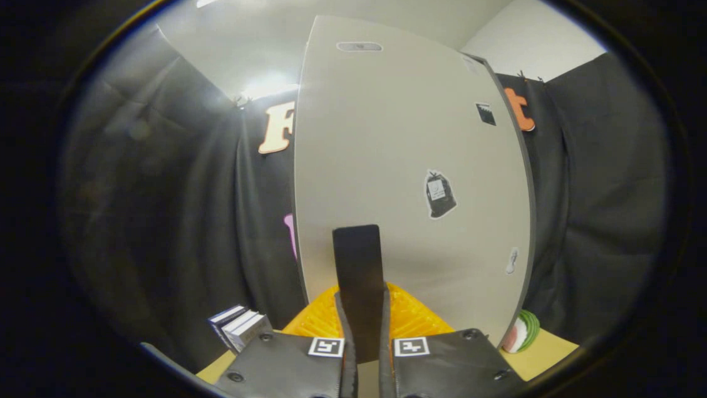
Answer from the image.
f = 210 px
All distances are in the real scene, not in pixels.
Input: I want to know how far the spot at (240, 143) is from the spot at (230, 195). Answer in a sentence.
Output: My estimate is 33 centimeters.
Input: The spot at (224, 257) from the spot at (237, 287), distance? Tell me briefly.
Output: Just about 19 centimeters.
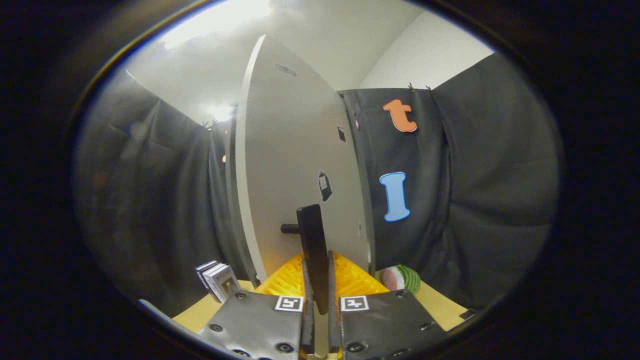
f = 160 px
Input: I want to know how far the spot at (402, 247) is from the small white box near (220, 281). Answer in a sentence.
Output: My estimate is 102 centimeters.
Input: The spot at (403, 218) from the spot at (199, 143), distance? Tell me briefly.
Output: Just about 157 centimeters.
